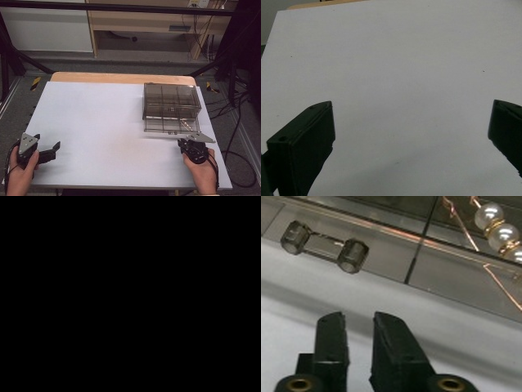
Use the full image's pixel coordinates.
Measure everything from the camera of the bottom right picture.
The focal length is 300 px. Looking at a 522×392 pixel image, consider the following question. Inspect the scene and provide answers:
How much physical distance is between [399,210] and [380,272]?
0.08 meters

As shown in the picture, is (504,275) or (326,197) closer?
(504,275)

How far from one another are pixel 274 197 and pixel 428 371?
0.286 feet

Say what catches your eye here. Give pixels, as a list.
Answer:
- clear bar handle (323, 246)

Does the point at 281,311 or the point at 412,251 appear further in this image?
the point at 281,311

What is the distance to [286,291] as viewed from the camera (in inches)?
6.12

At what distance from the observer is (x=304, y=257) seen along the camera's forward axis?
0.17 meters

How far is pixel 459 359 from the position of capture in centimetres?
15.1

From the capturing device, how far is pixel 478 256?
11.0 cm

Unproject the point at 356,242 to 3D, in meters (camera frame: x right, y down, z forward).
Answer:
(-0.014, -0.020, 0.119)

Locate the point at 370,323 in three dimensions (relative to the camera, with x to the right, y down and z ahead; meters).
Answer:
(-0.011, 0.015, 0.154)

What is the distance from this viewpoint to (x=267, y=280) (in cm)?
15.8

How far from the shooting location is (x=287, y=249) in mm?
119

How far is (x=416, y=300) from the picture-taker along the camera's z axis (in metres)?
0.17

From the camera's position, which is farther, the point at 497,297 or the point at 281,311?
the point at 281,311

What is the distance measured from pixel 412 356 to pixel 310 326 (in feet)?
0.27

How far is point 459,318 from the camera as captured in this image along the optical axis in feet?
0.54

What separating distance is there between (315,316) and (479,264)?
8.1cm
